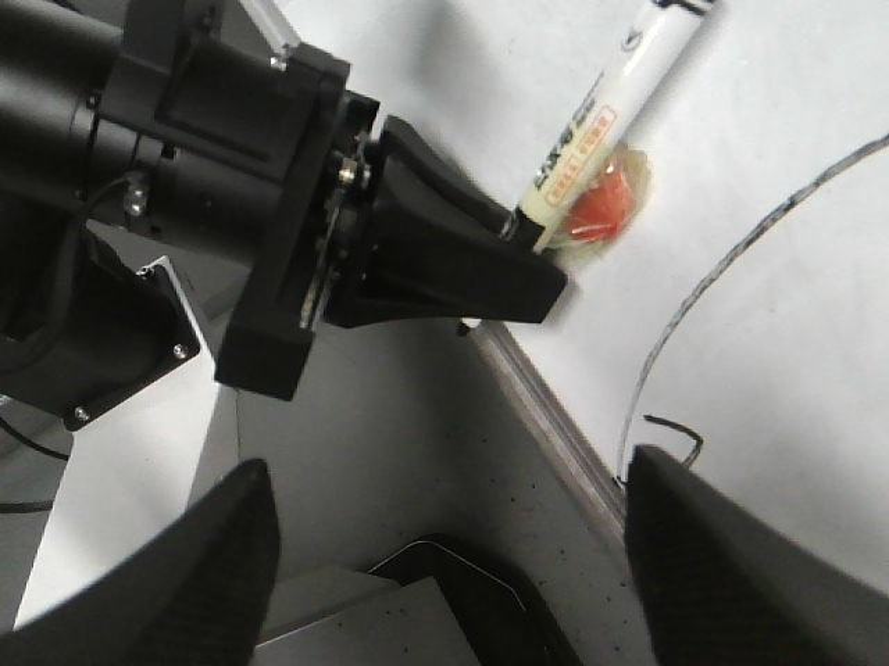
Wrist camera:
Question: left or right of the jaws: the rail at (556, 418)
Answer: right

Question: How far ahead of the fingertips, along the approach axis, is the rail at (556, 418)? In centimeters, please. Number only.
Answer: 12.4

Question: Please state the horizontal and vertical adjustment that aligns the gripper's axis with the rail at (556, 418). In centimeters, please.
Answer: right 4.1 / down 5.3

